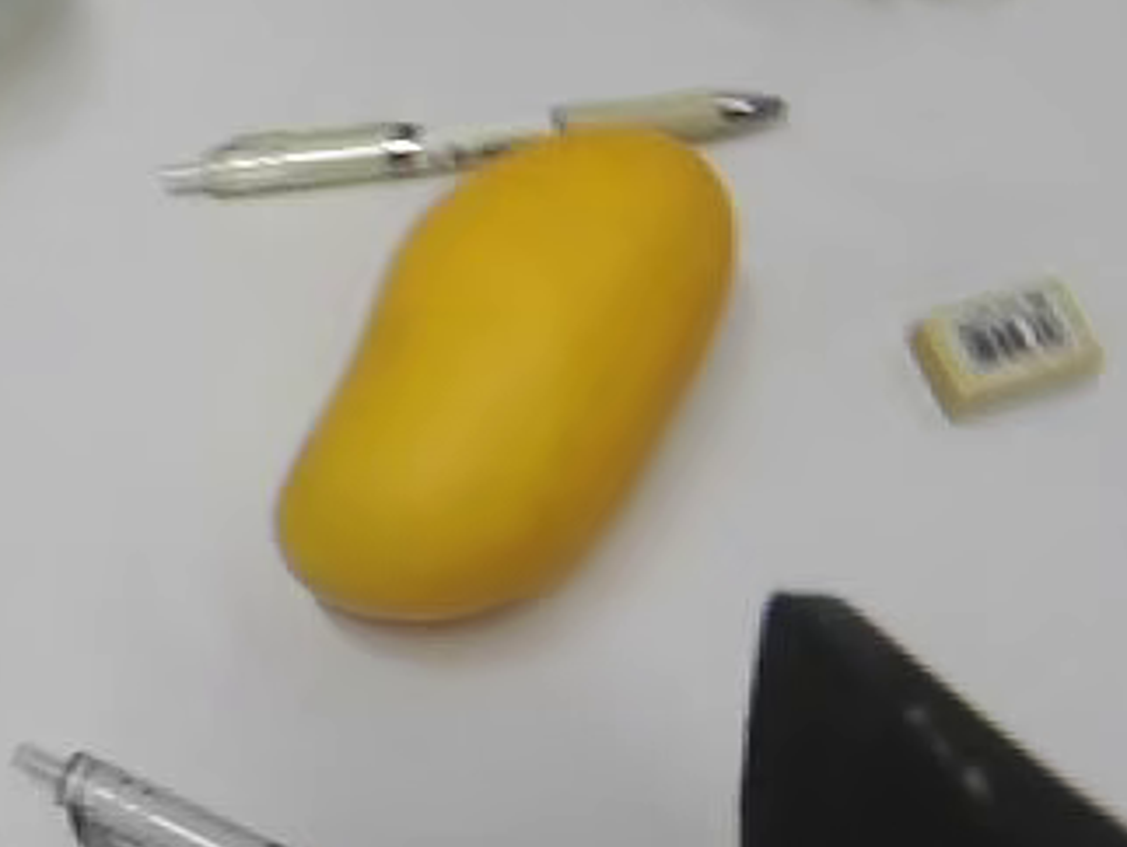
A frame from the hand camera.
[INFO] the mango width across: 6 centimetres
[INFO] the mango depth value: 32 centimetres
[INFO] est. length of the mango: 11 centimetres
